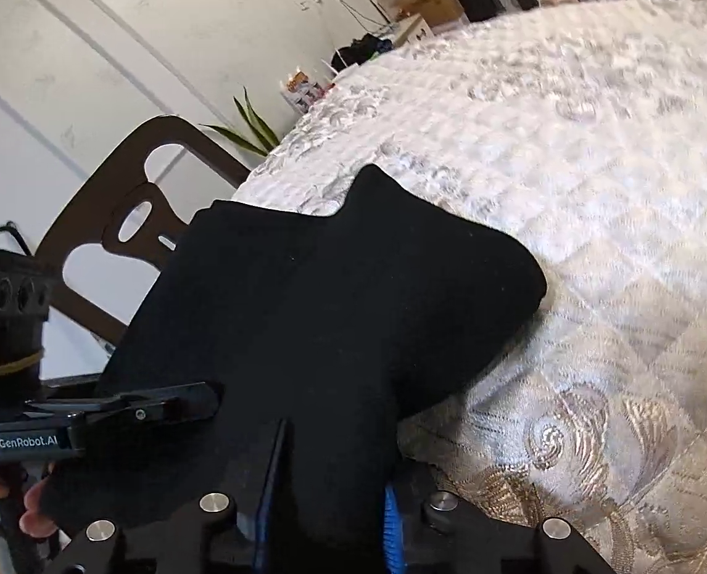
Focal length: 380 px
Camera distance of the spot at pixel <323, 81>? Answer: 192.1 centimeters
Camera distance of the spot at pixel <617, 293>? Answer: 9.5 centimeters
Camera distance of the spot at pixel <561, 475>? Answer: 7.6 centimeters
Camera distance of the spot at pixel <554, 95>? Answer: 17.4 centimeters
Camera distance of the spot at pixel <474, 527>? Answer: 6.2 centimeters
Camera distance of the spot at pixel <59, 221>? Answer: 45.6 centimeters
